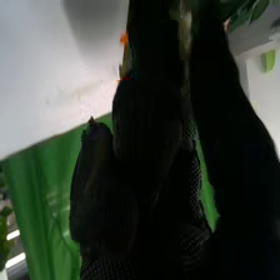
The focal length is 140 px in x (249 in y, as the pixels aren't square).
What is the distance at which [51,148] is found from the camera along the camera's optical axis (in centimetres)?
127.0

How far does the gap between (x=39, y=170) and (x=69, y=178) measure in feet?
0.849

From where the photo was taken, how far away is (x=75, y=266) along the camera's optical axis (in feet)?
4.232

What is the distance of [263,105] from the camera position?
232.5 centimetres

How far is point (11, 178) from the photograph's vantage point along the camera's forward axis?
1171 millimetres

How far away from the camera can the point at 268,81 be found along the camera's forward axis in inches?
90.08

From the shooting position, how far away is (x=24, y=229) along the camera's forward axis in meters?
1.215

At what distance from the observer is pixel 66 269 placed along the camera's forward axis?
1279mm

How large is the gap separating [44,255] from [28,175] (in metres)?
0.428

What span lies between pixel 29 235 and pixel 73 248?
14.57 inches

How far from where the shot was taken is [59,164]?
1.289 metres

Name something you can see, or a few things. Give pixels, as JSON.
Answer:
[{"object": "stem", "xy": [185, 46]}]

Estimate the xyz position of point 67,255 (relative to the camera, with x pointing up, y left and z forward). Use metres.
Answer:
(-0.602, 0.671, 1.284)

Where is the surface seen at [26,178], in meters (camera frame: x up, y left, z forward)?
(-0.193, 1.004, 1.226)

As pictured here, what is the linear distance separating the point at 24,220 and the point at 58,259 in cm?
34.3
